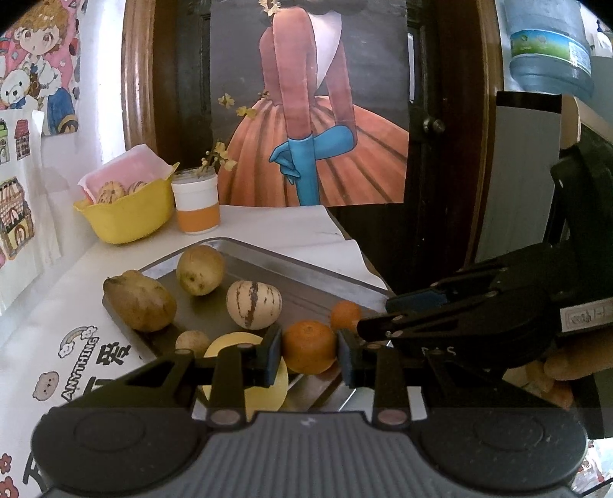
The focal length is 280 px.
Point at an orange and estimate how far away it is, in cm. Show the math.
Position in the image: (309, 343)
Endpoints: (309, 320), (309, 374)
Size in the image = 374 − 320 = 54 px
Physical size ≈ 2.9 cm
Depth = focal length × physical size / size in the image = 280 × 2.9 / 54 = 15.0 cm
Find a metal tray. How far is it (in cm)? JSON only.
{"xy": [309, 289], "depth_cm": 30.5}
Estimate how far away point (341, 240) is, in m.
0.41
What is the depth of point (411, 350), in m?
0.14
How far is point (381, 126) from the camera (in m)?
0.77
